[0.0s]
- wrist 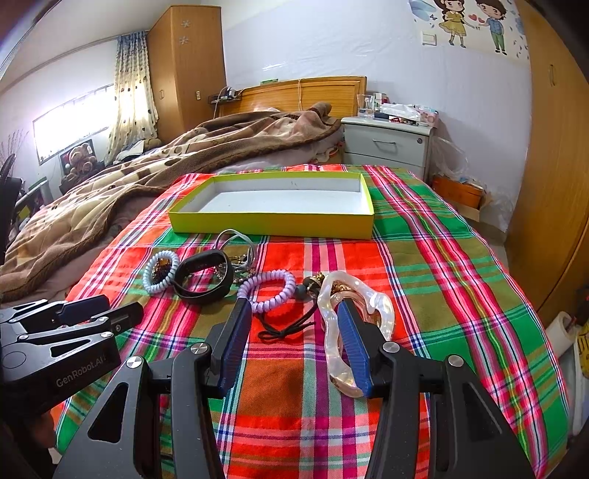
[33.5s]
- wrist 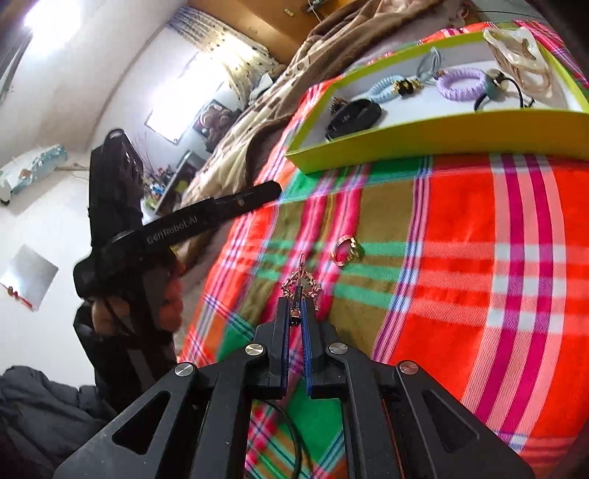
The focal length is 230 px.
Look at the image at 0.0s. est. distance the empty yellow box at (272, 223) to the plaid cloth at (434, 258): 19.5 cm
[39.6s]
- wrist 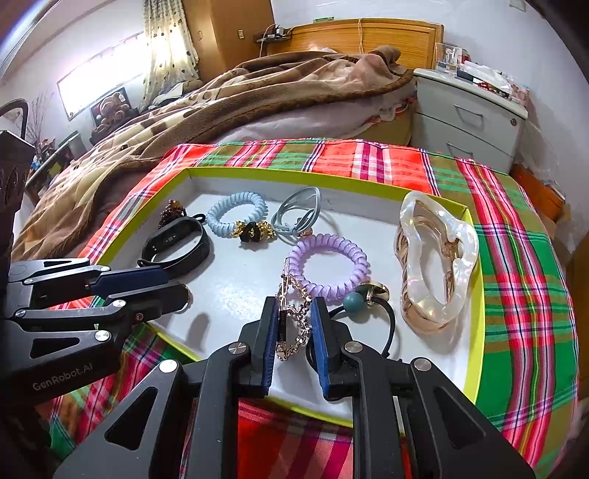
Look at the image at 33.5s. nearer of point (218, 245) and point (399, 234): point (399, 234)
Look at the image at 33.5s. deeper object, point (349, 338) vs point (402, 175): point (402, 175)
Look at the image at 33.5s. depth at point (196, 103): 204.1 cm
